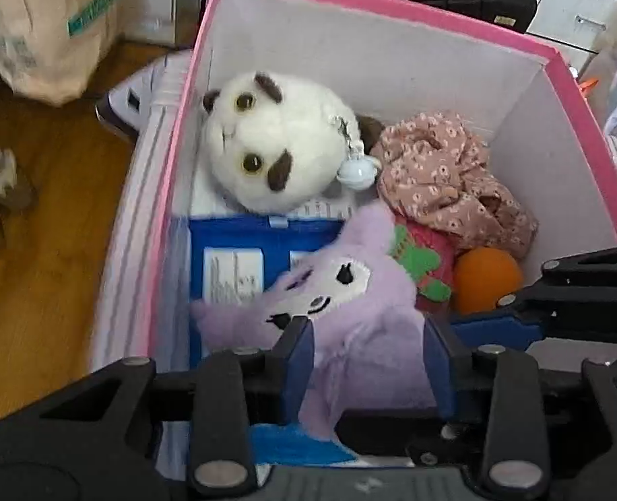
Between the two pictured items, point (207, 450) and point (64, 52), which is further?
point (64, 52)

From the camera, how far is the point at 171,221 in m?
0.174

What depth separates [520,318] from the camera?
0.550ft

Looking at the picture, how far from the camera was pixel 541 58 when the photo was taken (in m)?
0.260

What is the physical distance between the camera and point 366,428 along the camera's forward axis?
13.8cm

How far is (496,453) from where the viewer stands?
6.5 cm

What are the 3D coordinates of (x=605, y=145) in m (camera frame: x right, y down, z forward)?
(0.149, -0.051, 0.218)

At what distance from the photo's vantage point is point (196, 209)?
0.873 feet

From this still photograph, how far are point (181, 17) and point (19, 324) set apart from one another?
0.847m

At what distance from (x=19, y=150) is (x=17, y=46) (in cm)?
31.4

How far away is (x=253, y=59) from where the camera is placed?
0.860ft

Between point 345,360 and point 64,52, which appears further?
point 64,52

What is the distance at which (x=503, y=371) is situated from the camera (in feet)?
0.313

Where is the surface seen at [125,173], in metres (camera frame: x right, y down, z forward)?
(-0.405, -0.162, 1.047)

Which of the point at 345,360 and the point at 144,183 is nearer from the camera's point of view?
the point at 345,360

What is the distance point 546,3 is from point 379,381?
3.912 feet

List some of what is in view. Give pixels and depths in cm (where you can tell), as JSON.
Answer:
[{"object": "blue packet", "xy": [242, 255], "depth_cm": 25.4}, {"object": "purple plush toy", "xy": [335, 308]}, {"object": "open pink storage box", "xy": [380, 4], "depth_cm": 23.9}]

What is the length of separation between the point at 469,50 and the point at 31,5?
2.632ft
